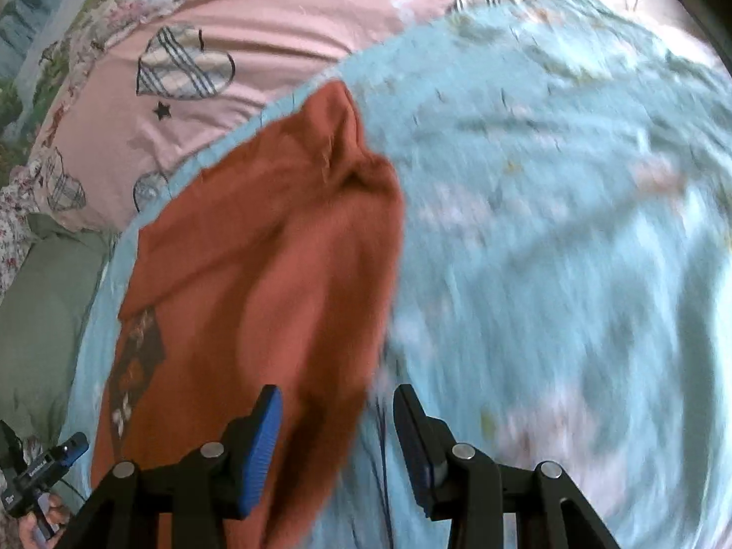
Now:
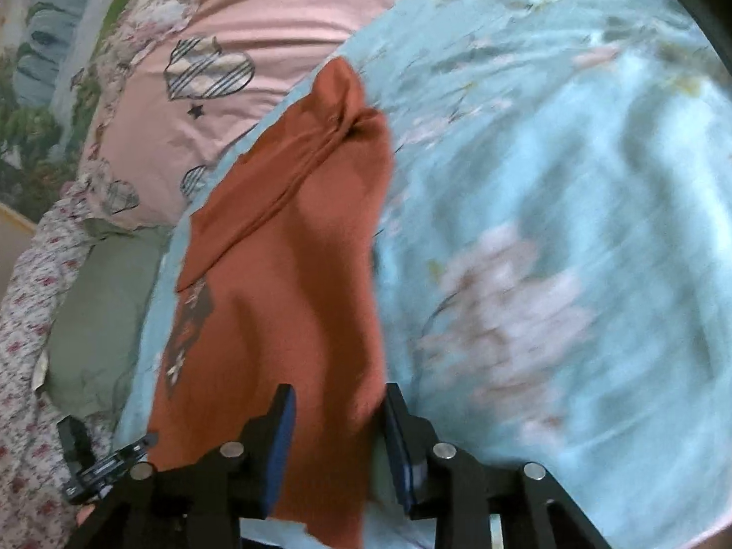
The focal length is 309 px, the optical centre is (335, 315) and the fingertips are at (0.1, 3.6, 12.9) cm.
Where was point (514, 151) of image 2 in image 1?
[583, 287]
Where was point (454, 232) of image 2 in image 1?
[510, 379]
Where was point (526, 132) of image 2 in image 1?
[595, 266]
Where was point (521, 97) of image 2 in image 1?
[578, 207]
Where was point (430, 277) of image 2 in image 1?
[480, 428]
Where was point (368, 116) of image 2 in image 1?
[375, 165]
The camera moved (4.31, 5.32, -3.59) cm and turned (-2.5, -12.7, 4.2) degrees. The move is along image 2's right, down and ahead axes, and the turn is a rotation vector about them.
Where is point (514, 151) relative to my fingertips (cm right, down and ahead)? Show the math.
Match in image 1: (583, 287)
Lens distortion: too large to triangulate
Estimated depth ≈ 11.6 cm
Right of the camera ≈ 8.7 cm
Down from the camera ≈ -8.0 cm
Offset = (right, down, depth) − fingertips = (8.7, -8.0, 11.6) − (0.1, 3.6, 12.9) = (8.6, -11.6, -1.3) cm
Would the fingertips close on that exact spot? no
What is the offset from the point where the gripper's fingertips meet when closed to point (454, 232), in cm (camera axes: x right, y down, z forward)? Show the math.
Match in image 1: (510, 379)
Lens distortion: too large to triangulate
Estimated depth ≈ 12.9 cm
Right of the camera ≈ 5.3 cm
Down from the camera ≈ -3.7 cm
Offset = (right, down, depth) − fingertips = (5.3, -3.7, 12.9) − (0.1, 3.6, 12.9) = (5.2, -7.3, 0.0) cm
Would the fingertips close on that exact spot? no
